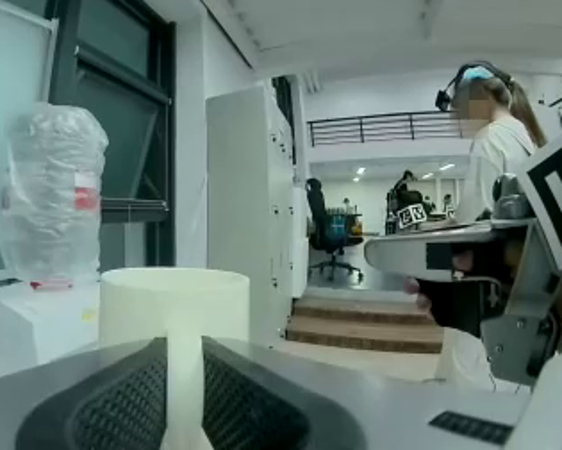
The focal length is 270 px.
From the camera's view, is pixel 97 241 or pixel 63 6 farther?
pixel 63 6

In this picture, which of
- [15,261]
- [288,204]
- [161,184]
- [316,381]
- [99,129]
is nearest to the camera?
[316,381]

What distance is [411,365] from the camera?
191.6 cm

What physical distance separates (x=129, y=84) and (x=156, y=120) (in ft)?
1.188

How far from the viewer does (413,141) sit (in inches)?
150.55

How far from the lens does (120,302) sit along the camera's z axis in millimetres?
92

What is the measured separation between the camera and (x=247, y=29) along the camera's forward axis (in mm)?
1953

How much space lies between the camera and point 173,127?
5.098 feet

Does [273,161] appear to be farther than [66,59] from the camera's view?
Yes

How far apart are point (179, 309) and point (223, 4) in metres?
2.246

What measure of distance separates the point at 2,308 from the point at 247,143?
1.369 metres

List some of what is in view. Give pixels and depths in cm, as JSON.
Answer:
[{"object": "cup wall", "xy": [177, 331], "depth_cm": 9.5}, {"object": "dispenser", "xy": [50, 297], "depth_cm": 40.8}]

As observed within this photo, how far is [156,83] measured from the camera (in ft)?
4.883

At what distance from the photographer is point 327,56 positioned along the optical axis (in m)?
2.292

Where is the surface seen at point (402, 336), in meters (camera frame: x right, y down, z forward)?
(1.045, 0.910, 2.274)

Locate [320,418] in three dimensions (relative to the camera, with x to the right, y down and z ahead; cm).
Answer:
(1.2, 4.7, 6.2)

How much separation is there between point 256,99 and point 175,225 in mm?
916

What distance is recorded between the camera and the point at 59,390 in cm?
5.1
